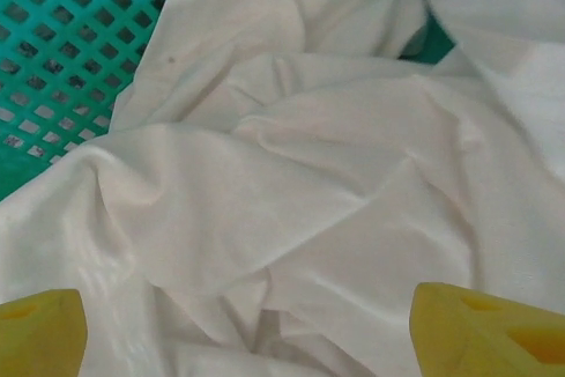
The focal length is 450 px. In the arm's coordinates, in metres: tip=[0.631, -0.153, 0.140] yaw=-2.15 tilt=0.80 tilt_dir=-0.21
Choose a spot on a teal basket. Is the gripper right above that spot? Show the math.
Teal basket: at (10, 32)
Where the gripper would land: (307, 294)
Gap right in the image ~ -0.103 m
Gap up in the image ~ 0.097 m
Image right, in the arm's axes = (cos(yaw), sin(yaw)) = (cos(-2.15), sin(-2.15)) = (-0.547, -0.837)
Image up, in the arm's axes = (-sin(yaw), cos(yaw)) = (0.837, -0.547)
Move = gap right * image right + gap up * image up = -0.103 * (-0.547, -0.837) + 0.097 * (0.837, -0.547) = (0.138, 0.033) m
Goal = tip + move = (0.631, -0.153) + (0.138, 0.033) = (0.769, -0.120) m
Length of the move = sqrt(0.138**2 + 0.033**2) = 0.142 m
Lined up (within 0.02 m)? 0.142 >= 0.02, so no
